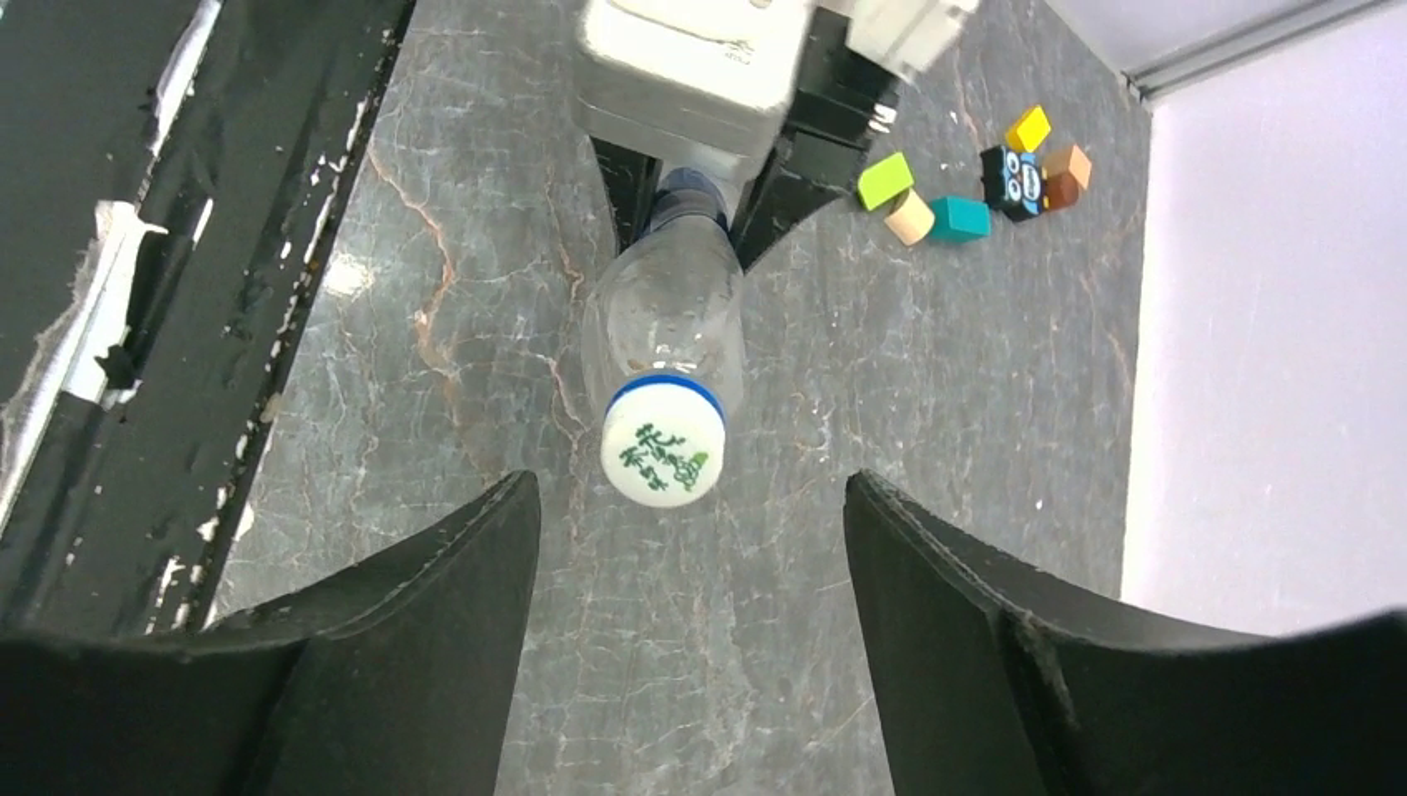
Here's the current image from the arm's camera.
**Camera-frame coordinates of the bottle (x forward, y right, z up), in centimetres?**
[20.1, -1.1, 2.2]

